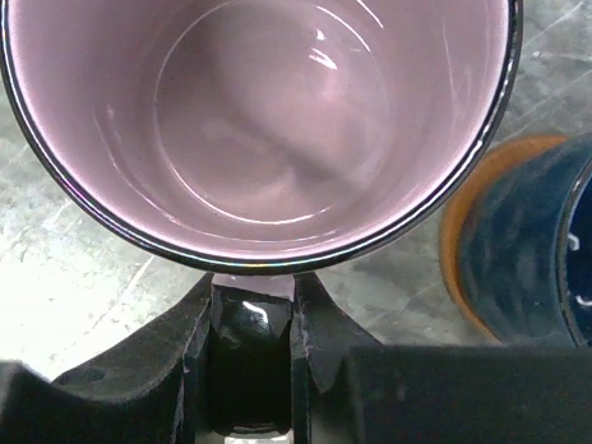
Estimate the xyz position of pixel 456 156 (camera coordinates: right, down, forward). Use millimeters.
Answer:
(27, -11, 95)

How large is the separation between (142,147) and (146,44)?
25 mm

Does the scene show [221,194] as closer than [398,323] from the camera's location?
Yes

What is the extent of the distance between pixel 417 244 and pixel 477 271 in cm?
3.6

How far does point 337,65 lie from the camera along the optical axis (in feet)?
0.483

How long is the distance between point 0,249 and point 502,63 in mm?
206

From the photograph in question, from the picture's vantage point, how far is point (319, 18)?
0.474 feet

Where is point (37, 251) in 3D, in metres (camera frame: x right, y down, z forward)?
(-0.106, 0.012, 0.224)

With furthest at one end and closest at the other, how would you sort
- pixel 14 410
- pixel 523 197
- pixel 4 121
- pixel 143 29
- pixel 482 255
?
pixel 4 121 > pixel 482 255 > pixel 523 197 > pixel 143 29 > pixel 14 410

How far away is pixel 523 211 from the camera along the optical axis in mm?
170

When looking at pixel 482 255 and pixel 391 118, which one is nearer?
pixel 391 118

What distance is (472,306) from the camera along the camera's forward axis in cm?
22.3

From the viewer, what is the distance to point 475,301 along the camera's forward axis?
21.2 centimetres

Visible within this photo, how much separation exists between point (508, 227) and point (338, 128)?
0.069m

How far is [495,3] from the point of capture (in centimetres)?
9.5

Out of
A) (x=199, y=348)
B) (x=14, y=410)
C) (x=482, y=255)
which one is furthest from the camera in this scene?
(x=482, y=255)

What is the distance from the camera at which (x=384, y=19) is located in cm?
13.3

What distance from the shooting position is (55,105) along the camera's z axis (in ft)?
0.330

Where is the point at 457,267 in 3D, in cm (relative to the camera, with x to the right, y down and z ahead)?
(6.5, 1.8, 22.7)

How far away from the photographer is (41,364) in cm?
22.5

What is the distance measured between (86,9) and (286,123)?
5.9 centimetres

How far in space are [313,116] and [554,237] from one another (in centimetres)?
7.1
